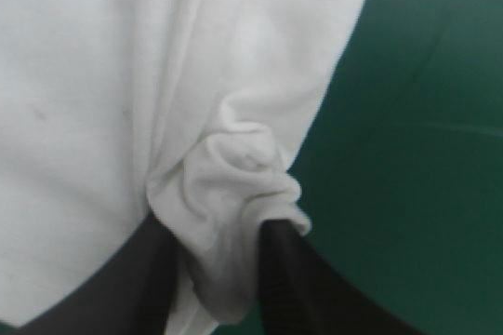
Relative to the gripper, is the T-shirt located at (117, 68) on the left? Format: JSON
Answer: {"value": true}
